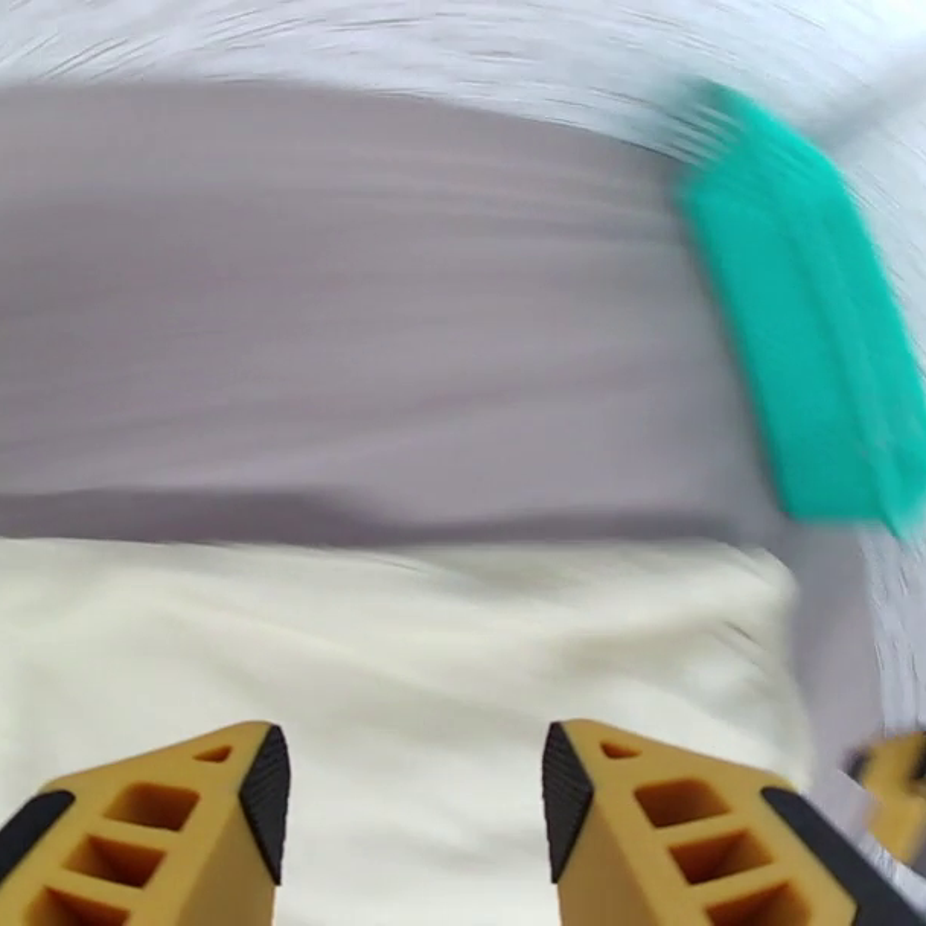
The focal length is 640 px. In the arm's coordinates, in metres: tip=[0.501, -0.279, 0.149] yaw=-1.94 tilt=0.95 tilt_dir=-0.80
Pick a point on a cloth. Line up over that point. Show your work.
Cloth: pixel (415, 673)
Going straight down, the gripper lands at: (199, 710)
Gap right in the image ≈ 0.087 m
Gap up in the image ≈ 0.018 m
Image right, in the arm's axes = (cos(yaw), sin(yaw)) = (cos(-1.94), sin(-1.94)) = (-0.361, -0.933)
Image up, in the arm's axes = (-sin(yaw), cos(yaw)) = (0.933, -0.361)
Move = gap right × image right + gap up × image up = 0.087 × (-0.361, -0.933) + 0.018 × (0.933, -0.361) = (-0.015, -0.088) m
Target = tip + move = (0.501, -0.279) + (-0.015, -0.088) = (0.486, -0.367) m
Length of the move = √((-0.015)² + (-0.088)²) = 0.089 m
Lined up before the move (within 0.02 m)? 0.089 ≥ 0.02, so no
